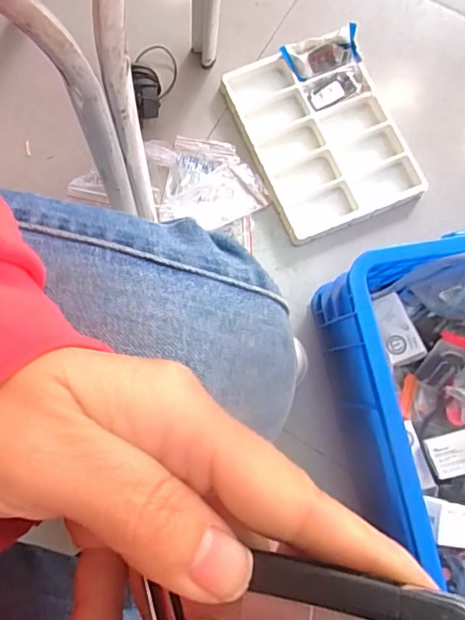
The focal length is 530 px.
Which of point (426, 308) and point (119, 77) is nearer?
point (119, 77)

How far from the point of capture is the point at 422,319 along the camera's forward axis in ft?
2.002

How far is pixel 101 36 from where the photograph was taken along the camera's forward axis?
29.5cm

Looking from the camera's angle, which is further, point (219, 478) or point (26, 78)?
point (26, 78)

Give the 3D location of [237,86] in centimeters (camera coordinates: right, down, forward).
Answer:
(0.5, -29.1, 67.1)

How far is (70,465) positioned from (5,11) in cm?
25.7

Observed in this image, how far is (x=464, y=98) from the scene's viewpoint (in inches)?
28.27

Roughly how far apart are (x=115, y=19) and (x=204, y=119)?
1.254 ft

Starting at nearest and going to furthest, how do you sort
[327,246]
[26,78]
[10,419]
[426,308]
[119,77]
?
[10,419] < [119,77] < [426,308] < [327,246] < [26,78]

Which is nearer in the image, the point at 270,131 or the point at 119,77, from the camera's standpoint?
the point at 119,77

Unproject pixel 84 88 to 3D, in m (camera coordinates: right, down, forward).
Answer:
(-0.094, -0.141, 0.318)

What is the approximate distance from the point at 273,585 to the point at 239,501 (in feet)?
0.058

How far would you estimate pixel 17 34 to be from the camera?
0.681 m

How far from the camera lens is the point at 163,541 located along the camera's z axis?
11.2cm

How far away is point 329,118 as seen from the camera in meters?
0.691

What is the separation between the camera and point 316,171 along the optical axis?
2.232 feet

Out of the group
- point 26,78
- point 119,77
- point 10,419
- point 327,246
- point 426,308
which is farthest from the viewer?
point 26,78

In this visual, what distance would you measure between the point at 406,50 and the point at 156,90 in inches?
13.66

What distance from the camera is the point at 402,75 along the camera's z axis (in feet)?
2.378

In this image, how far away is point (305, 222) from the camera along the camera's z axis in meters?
0.670

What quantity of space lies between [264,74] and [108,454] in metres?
0.671

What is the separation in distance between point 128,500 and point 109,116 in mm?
305

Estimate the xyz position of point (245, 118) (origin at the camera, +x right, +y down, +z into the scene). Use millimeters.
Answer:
(15, -249, 675)
